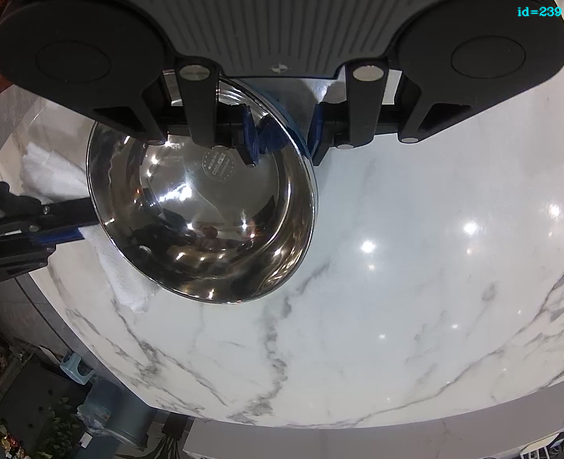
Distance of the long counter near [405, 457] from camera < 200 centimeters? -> yes
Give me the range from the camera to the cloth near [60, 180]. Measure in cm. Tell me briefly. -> The cloth near [60, 180] sits about 15.4 centimeters away.
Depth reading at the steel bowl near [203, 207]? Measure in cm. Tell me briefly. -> Estimated at 18.4 centimeters.
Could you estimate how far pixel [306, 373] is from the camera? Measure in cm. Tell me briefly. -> Its depth is about 31.2 centimeters.
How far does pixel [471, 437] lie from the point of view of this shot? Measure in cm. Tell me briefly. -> The camera is 81.0 centimeters from pixel [471, 437].
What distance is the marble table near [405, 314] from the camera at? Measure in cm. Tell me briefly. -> I'd say 23.6 centimeters.
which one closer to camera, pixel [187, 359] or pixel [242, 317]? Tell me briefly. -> Should be pixel [242, 317].
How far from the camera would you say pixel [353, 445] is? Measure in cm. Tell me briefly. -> About 100.7 centimeters from the camera.
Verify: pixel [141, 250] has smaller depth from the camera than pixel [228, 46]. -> no
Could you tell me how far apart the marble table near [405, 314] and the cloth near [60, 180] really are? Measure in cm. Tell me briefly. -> Roughly 28.9 centimeters.
